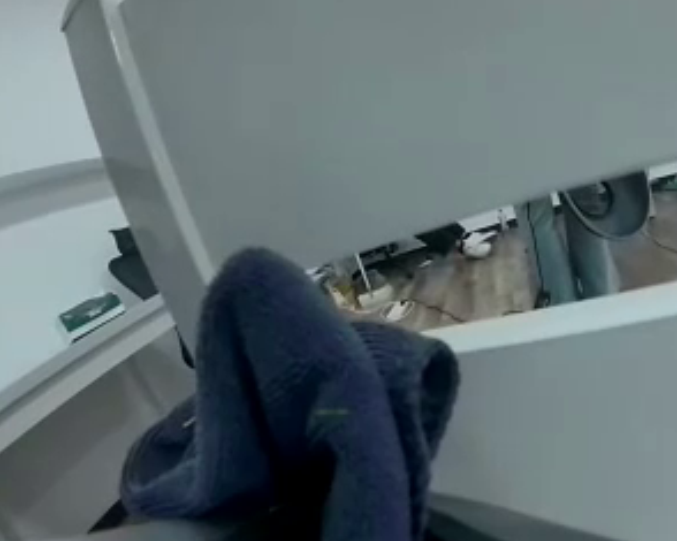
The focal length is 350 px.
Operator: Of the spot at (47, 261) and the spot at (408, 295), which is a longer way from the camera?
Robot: the spot at (408, 295)
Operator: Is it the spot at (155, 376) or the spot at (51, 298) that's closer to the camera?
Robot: the spot at (51, 298)
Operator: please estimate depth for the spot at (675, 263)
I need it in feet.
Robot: 3.9 ft
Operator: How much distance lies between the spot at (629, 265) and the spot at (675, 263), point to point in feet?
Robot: 0.7 ft
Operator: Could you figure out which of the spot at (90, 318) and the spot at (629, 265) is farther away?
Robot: the spot at (629, 265)
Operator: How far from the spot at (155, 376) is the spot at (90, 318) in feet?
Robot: 3.2 ft
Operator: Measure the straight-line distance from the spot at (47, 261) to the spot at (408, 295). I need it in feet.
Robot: 6.8 ft
